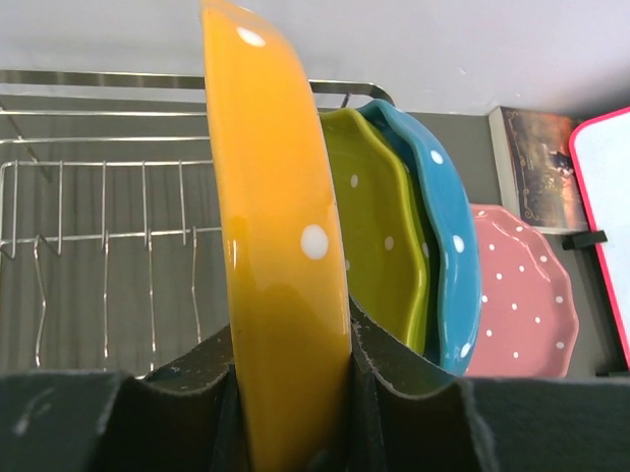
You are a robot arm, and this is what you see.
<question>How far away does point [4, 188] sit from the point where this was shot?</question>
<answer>0.318 m.</answer>
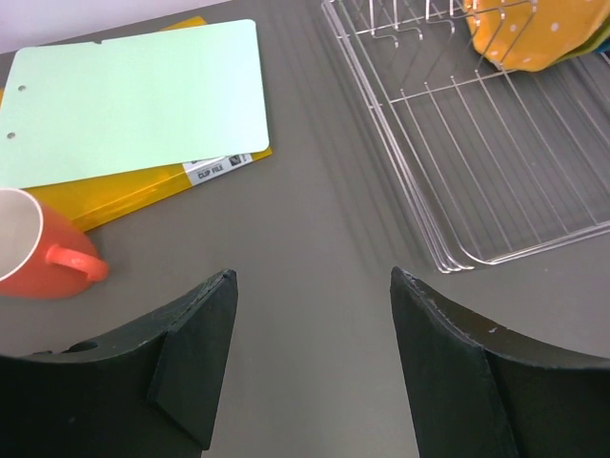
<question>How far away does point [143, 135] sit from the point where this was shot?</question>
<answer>0.413 m.</answer>
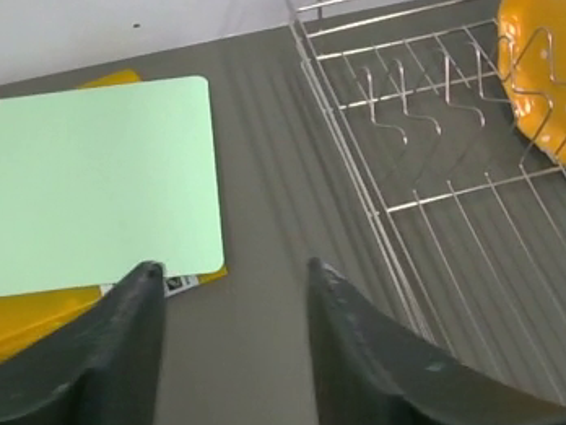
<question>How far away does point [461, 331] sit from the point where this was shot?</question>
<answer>0.469 m.</answer>
